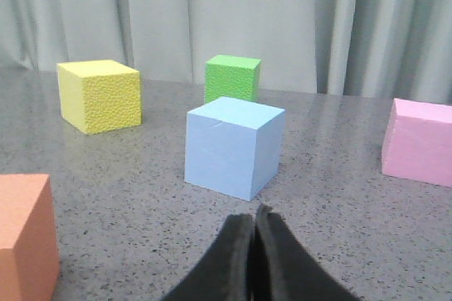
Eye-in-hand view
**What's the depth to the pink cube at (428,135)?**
The camera is 0.357 m from the pink cube at (428,135).

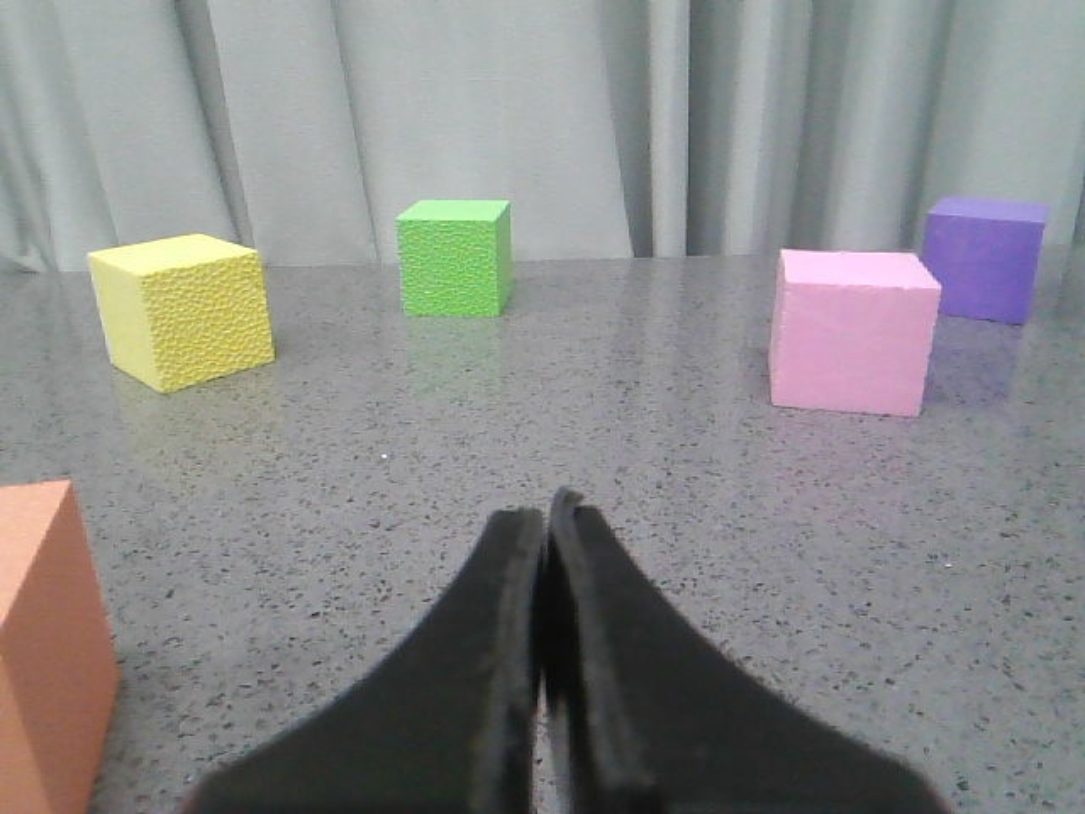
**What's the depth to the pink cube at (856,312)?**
The camera is 0.358 m from the pink cube at (856,312).

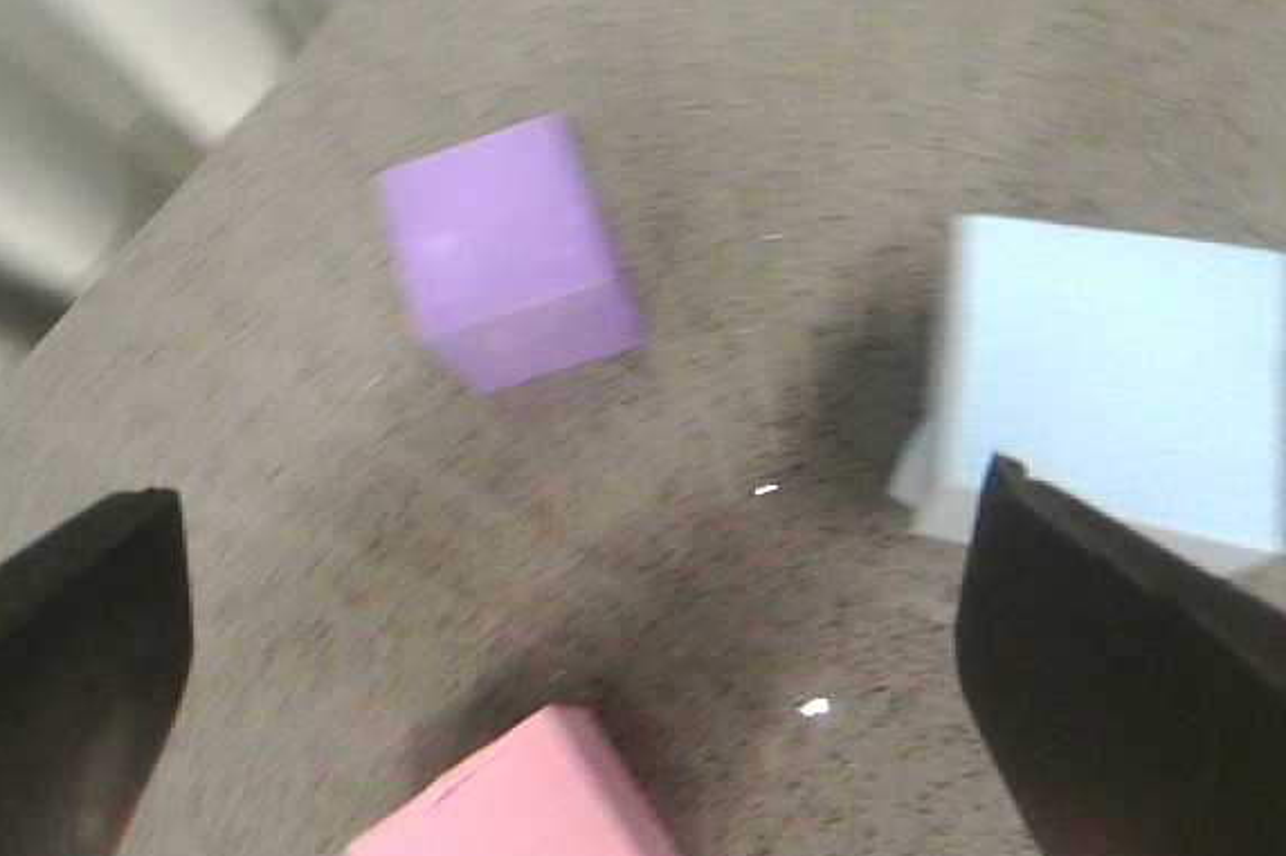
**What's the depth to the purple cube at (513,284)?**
The camera is 0.313 m from the purple cube at (513,284).

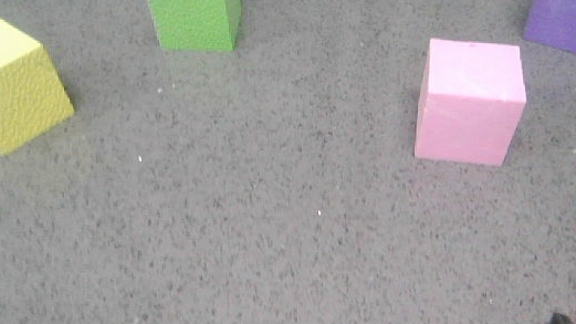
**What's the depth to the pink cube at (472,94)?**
The camera is 0.345 m from the pink cube at (472,94).

